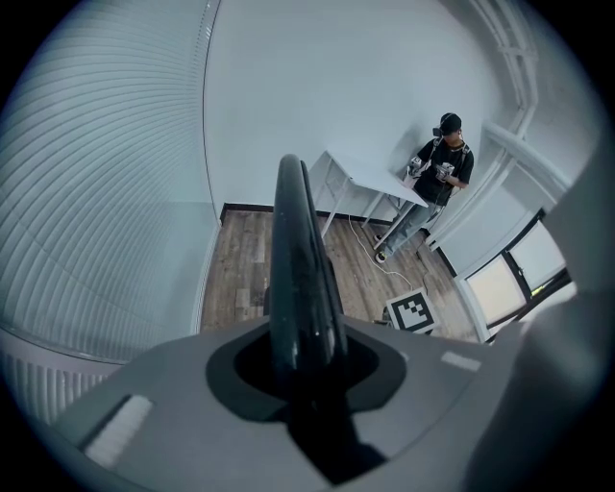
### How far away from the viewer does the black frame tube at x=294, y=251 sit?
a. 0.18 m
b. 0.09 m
b

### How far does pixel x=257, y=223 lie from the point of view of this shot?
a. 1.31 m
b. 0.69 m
a

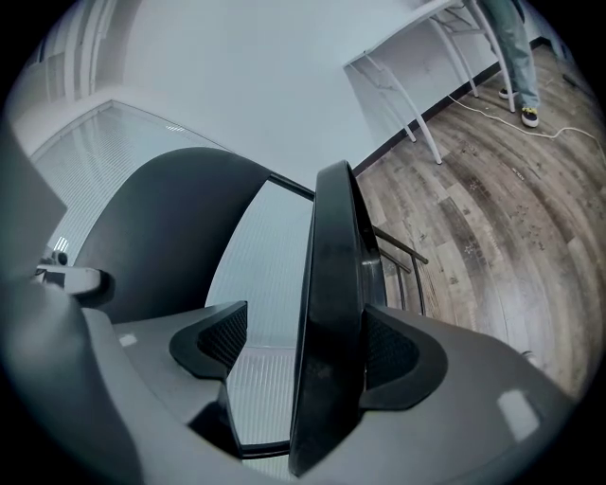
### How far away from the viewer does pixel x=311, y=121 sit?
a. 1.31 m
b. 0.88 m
b

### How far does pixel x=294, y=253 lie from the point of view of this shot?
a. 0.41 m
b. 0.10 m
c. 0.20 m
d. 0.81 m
d

